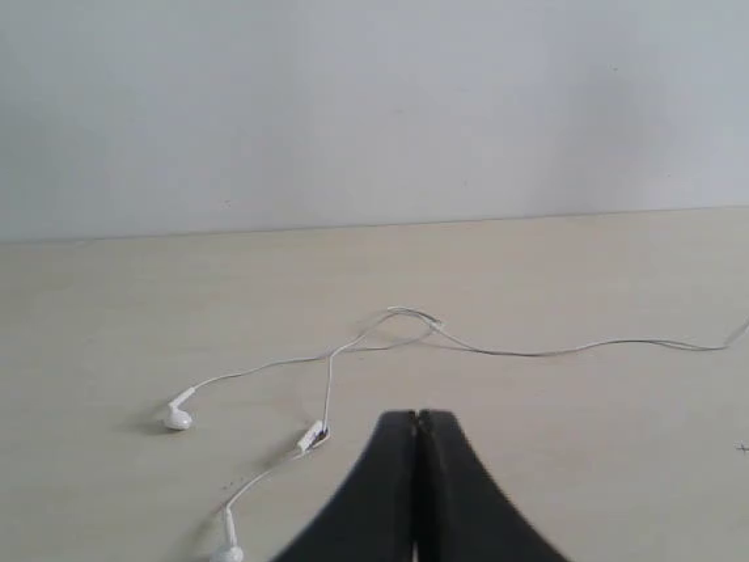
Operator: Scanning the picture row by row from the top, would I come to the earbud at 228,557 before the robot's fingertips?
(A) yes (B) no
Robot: B
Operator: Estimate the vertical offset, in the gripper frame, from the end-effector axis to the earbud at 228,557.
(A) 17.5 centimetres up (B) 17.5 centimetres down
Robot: B
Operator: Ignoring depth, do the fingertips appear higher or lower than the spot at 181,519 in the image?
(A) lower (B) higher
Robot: B
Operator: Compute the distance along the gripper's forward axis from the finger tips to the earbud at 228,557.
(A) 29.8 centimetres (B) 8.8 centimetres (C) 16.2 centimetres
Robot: C
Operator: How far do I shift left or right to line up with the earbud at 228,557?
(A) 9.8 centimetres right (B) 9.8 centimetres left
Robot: B
